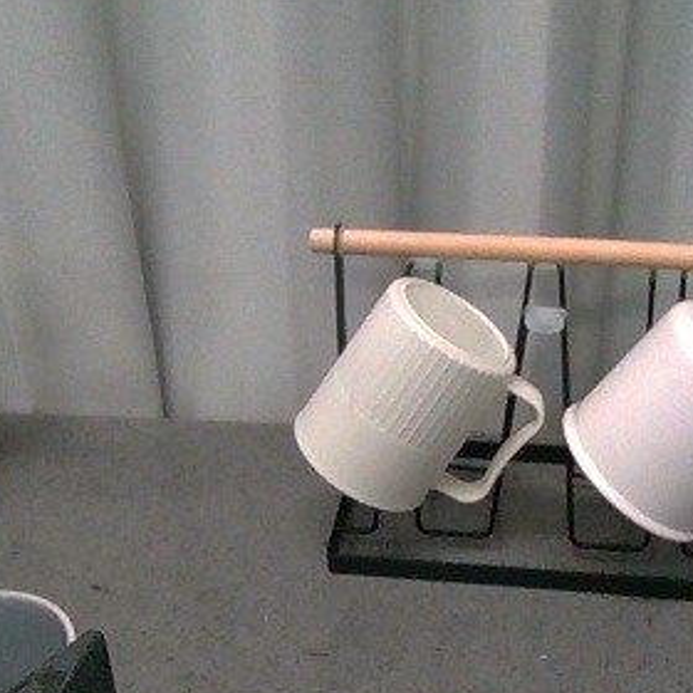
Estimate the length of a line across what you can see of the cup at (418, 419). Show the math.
Actual size: about 11.3 cm
Endpoints: (359, 502), (488, 323)
Apparent size = sqrt((488 - 359)^2 + (502 - 323)^2) = 221 px
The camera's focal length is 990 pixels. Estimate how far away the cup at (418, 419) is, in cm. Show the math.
Depth = focal length * actual size / apparent size = 990 * 11.3 / 221 = 50.6 cm
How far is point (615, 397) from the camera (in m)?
0.485
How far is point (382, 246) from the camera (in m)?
0.520
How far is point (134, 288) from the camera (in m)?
0.667
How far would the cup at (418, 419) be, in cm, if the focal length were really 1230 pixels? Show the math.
Depth = focal length * actual size / apparent size = 1230 * 11.3 / 221 = 62.9 cm
